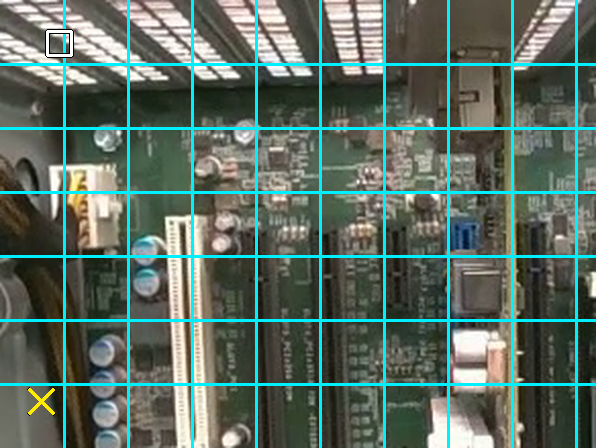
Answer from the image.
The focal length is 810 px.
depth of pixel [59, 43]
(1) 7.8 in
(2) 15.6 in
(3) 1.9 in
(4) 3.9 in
1
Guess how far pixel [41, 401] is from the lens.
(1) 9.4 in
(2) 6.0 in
1
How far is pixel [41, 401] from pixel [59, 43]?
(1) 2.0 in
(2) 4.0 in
2
